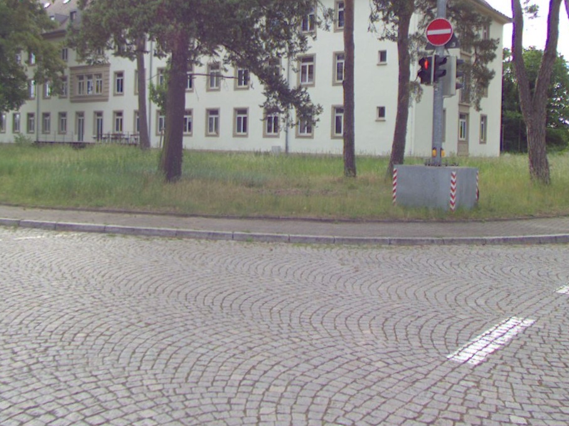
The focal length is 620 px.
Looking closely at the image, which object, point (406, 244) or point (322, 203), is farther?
point (322, 203)

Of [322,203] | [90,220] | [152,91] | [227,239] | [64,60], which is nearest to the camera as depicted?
[227,239]

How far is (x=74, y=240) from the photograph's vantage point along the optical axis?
9.43m

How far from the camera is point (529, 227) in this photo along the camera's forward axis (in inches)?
494

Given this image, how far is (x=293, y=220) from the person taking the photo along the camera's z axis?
475 inches

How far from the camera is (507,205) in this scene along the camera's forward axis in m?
14.7

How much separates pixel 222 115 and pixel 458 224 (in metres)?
37.3

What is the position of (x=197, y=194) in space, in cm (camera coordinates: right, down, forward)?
(-209, -42, 1475)

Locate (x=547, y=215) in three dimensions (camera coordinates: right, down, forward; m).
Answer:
(5.81, 0.02, 14.35)

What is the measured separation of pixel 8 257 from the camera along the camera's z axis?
7.67 m

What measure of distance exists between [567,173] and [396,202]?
8.37 m

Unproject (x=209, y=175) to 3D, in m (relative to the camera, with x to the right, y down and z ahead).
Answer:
(-2.26, -1.07, 18.38)

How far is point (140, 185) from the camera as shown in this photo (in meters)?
13.4

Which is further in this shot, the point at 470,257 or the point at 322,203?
the point at 322,203

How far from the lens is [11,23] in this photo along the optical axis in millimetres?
53442

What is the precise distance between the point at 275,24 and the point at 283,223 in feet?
23.5

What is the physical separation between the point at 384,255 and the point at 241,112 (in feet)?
134

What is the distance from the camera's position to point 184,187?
1544 cm

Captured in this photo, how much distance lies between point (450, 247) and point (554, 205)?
268 inches

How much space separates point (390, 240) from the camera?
1080 centimetres

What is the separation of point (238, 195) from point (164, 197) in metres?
2.33

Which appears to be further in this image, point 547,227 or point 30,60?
point 30,60

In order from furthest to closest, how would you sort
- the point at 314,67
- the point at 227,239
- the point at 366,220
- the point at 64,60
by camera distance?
1. the point at 64,60
2. the point at 314,67
3. the point at 366,220
4. the point at 227,239
